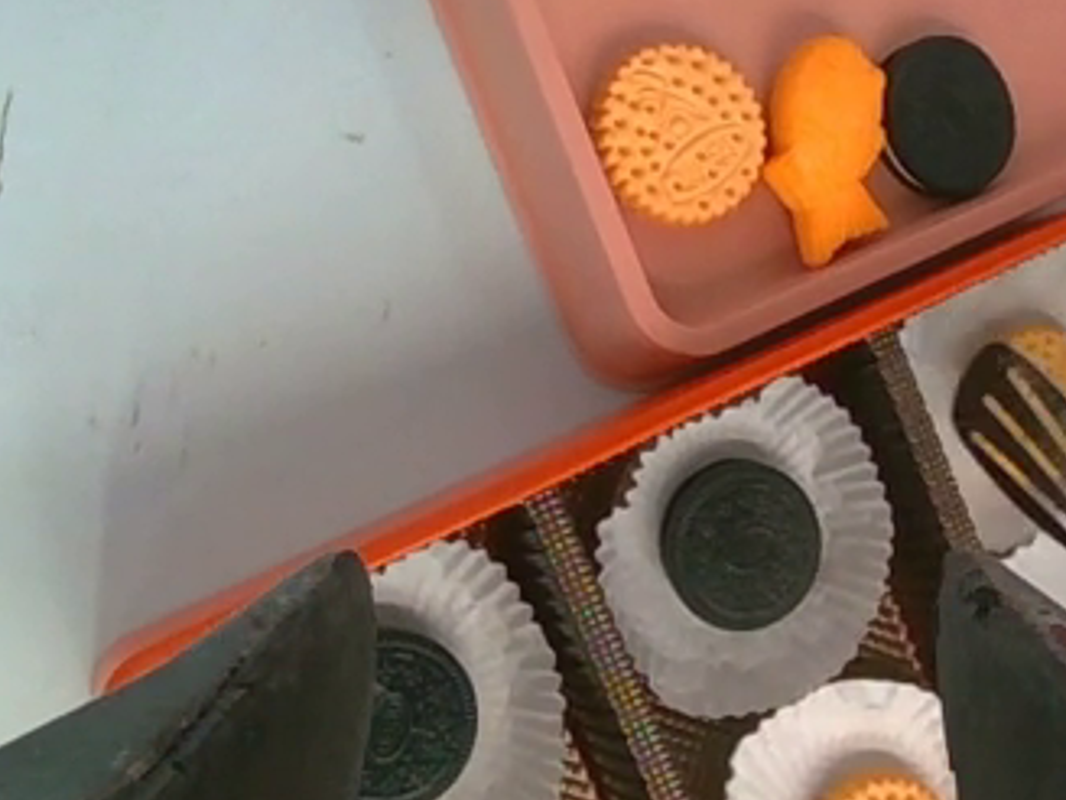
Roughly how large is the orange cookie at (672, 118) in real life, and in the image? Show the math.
Physical size ≈ 4.7 cm
Opposite edges: (640, 52), (721, 215)
Size in the image = sqrt((721 - 640)^2 + (215 - 52)^2) = 182 px
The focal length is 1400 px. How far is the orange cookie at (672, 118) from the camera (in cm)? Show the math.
Distance from the camera = focal length * physical size / size in the image = 1400 * 4.7 / 182 = 36.2 cm
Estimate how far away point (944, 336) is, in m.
0.42
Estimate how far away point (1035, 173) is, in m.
0.42
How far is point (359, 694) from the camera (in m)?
0.14
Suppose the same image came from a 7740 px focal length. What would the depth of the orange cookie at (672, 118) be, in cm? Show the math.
Distance from the camera = focal length * physical size / size in the image = 7740 * 4.7 / 182 = 199.9 cm
